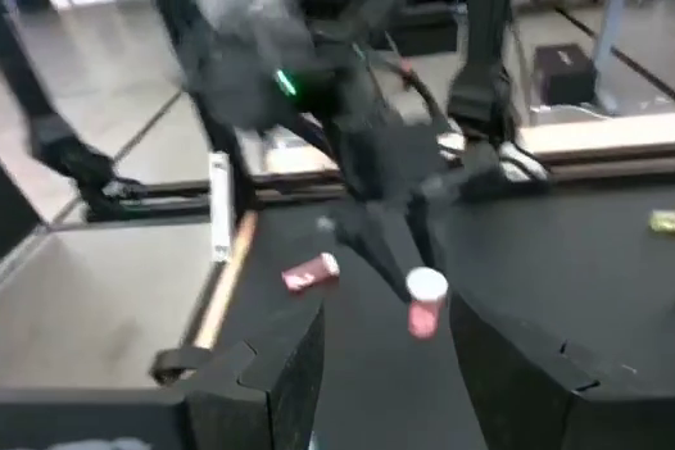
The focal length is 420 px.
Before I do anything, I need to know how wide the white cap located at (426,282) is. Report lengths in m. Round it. roughly 0.03 m
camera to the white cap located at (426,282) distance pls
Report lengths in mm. About 308 mm from the camera.
